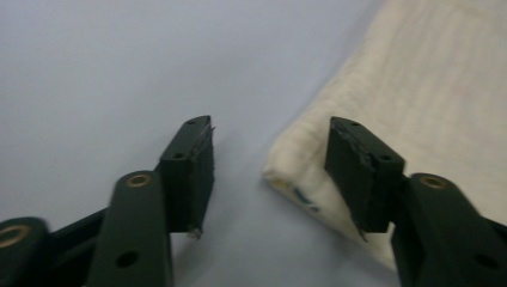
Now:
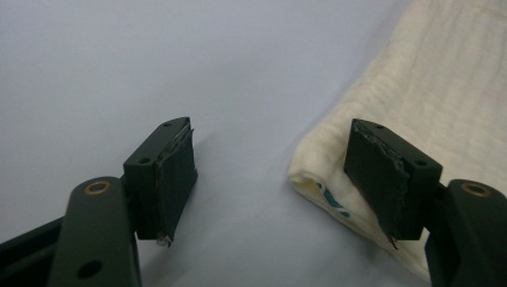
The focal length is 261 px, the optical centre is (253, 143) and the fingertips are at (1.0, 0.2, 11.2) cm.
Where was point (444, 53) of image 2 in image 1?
[418, 48]
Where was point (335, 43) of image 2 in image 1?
[314, 41]
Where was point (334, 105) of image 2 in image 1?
[309, 103]
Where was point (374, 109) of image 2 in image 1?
[348, 106]
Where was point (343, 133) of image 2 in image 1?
[318, 130]
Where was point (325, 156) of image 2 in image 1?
[298, 152]
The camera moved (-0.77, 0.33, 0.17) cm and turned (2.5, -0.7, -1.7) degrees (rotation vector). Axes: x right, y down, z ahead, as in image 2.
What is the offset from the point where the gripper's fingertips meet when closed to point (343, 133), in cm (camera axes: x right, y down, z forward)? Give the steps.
Same point in image 1: (318, 130)
Lens distortion: small
Corrected for the turn = (318, 130) rotated by (-2.5, 0.7, 1.7) degrees = (322, 143)
Disparity in x = 322 - 343 = -21 px
Pixels from centre = 322 - 253 = 69 px
Depth = (focal length · move right - pixels from centre · move ahead) / disparity = (261 · (-0.77) - 69 · 0.17) / (-21) = (-200.97 - 11.73) / (-21) = -212.7 / (-21) = 10.1 cm
Right of the camera = (x - centre x) · depth / focal length = (343 - 253) · 10.1 / 261 = 3.5 cm
Down from the camera = (y - centre y) · depth / focal length = (133 - 143) · 10.1 / 261 = -0.4 cm
Offset = (right, down, depth) - fingertips = (3.5, -0.4, 10.1) - (1.0, 0.2, 11.2) = (2.5, -0.6, -1.1) cm
If I closed now, would that point be between the fingertips? maybe
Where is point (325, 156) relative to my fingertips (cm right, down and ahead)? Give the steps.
Same point in image 1: (298, 152)
Lens distortion: small
Corrected for the turn = (298, 152) rotated by (-2.5, 0.7, 1.7) degrees = (301, 165)
Disparity in x = 301 - 325 = -24 px
Pixels from centre = 301 - 253 = 48 px
Depth = (focal length · move right - pixels from centre · move ahead) / disparity = (261 · (-0.77) - 48 · 0.17) / (-24) = (-200.97 - 8.16) / (-24) = -209.13 / (-24) = 8.7 cm
Right of the camera = (x - centre x) · depth / focal length = (325 - 253) · 8.7 / 261 = 2.4 cm
Down from the camera = (y - centre y) · depth / focal length = (156 - 143) · 8.7 / 261 = 0.4 cm
Offset = (right, down, depth) - fingertips = (2.4, 0.4, 8.7) - (1.0, 0.2, 11.2) = (1.4, 0.2, -2.5) cm
If I closed now, would that point be between the fingertips? yes
